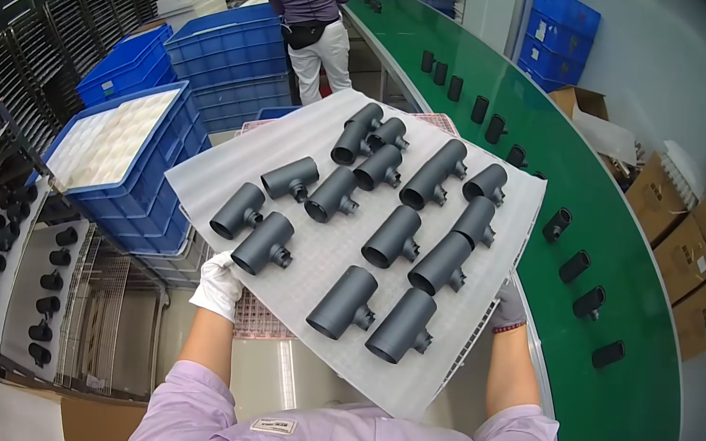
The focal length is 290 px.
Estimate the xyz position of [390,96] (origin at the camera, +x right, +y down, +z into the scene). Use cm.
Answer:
(21.4, -66.8, 147.7)

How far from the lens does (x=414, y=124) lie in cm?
68.7

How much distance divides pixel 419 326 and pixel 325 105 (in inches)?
22.81

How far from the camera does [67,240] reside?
0.660 meters

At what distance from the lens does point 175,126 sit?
947 millimetres

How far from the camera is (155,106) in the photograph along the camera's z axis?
2.982 ft

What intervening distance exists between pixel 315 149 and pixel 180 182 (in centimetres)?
28.3

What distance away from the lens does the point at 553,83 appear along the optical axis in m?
1.835

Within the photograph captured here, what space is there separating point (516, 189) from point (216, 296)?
627 mm

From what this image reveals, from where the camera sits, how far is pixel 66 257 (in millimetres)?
639

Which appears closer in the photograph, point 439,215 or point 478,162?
point 439,215

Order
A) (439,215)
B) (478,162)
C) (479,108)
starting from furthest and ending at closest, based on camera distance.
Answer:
(479,108)
(478,162)
(439,215)

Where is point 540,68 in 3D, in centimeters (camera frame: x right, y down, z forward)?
(165.4, -129.3, 187.7)

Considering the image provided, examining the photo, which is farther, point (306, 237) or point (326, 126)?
point (326, 126)

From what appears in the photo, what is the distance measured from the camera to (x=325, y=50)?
144.6 centimetres

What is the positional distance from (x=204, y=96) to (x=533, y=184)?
2.086 m

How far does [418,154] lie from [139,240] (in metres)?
1.053

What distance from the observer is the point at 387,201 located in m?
0.549

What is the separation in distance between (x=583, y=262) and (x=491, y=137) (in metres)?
0.530

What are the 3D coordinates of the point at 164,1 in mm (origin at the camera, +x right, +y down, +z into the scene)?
(-1557, -1950, 1590)

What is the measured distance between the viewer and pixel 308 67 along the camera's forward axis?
1.529 metres

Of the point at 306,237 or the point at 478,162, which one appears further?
the point at 478,162

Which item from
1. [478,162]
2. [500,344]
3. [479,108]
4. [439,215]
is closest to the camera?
[500,344]
